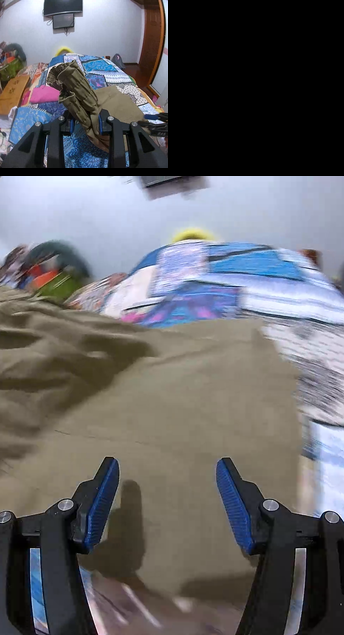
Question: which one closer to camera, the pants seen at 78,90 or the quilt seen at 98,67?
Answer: The pants.

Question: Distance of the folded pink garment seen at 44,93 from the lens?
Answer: 43 cm.

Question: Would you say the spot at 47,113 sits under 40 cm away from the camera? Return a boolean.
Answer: True

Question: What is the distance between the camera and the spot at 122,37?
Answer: 153 cm.

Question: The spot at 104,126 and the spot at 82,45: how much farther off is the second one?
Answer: 144 cm.

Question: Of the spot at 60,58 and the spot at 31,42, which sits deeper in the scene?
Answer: The spot at 31,42.

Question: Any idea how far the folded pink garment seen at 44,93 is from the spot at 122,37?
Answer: 200 cm.

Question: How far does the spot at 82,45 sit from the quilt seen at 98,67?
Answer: 112 cm.

